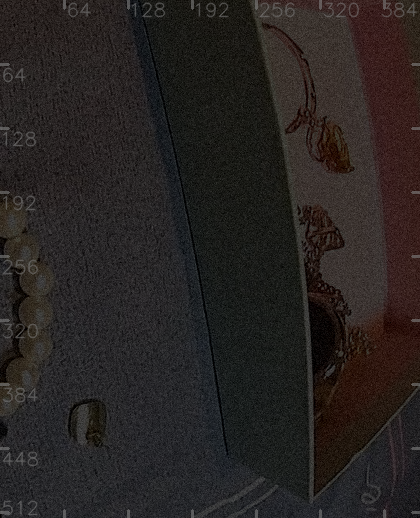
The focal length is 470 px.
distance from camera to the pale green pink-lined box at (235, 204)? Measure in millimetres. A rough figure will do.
151mm.

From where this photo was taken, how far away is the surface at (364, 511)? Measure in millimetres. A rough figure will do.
312mm.

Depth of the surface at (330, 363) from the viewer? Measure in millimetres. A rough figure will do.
180mm.

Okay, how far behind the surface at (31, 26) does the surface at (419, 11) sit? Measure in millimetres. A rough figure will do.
86mm.

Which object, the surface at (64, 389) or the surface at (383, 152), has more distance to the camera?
The surface at (383, 152).

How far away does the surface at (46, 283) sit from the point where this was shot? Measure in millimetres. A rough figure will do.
129mm.

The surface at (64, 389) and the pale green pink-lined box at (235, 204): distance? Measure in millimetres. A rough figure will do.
81mm.

